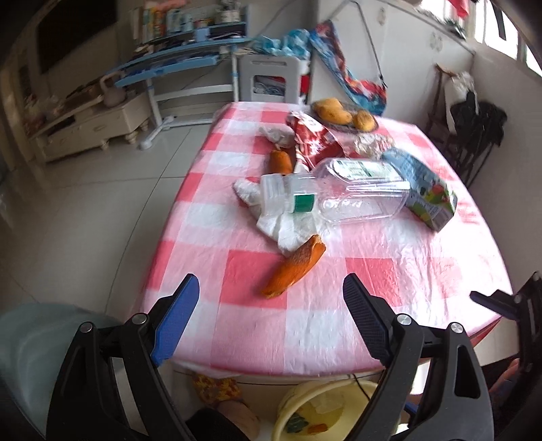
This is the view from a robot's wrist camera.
> Between the red wrapper located at [312, 139] and the curled orange peel located at [293, 266], which is further from where the shot was taken?
red wrapper
> Distance of the milk carton located at [427, 190] from the lens (meters)? Round it.
0.20
> Give me the range from the camera to the pink checked table located at [390, 271]. In meters, please. Round it.
0.18
> What depth does the camera see the crumpled white tissue located at [281, 224] at (meters)? Round it.
0.20
